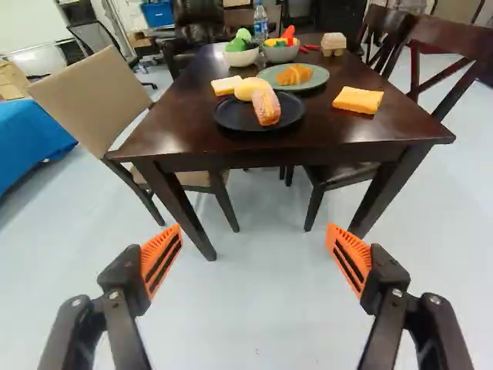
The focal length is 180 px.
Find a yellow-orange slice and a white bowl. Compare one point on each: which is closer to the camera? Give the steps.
Yellow-orange slice: at (358, 99), depth: about 49.7 cm
White bowl: at (241, 58), depth: about 76.8 cm
Compare the depths: 49.7 < 76.8
Closer: yellow-orange slice
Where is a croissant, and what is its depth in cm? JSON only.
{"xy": [296, 74], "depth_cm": 61.8}
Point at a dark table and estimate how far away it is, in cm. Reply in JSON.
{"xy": [174, 116], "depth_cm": 55.7}
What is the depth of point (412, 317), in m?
0.10
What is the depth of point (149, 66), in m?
3.70
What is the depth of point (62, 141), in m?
1.70
